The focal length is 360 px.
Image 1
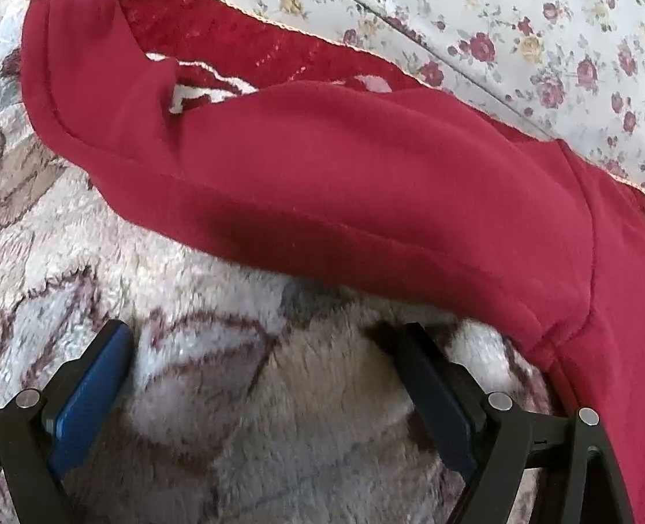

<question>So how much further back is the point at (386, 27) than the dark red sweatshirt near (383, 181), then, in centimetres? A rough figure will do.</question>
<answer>12 cm</answer>
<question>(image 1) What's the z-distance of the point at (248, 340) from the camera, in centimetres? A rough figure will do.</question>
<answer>10 cm</answer>
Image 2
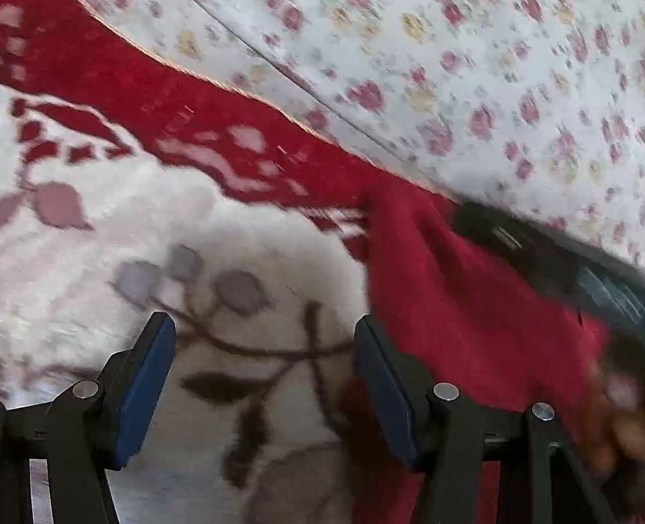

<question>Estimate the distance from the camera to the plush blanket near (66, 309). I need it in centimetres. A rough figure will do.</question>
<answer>12 cm</answer>
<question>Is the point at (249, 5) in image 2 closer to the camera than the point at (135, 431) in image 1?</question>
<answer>nope</answer>
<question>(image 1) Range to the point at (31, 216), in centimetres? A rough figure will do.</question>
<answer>13 cm</answer>
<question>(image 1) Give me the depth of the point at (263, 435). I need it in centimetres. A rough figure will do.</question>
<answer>9 cm</answer>
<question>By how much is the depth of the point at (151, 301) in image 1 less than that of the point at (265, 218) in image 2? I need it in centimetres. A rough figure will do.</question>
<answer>9 cm</answer>
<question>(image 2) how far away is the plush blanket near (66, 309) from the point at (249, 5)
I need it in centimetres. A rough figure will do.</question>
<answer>28 cm</answer>
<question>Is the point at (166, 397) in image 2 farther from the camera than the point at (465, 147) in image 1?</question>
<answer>nope</answer>
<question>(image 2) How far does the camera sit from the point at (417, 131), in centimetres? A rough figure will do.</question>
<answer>30 cm</answer>
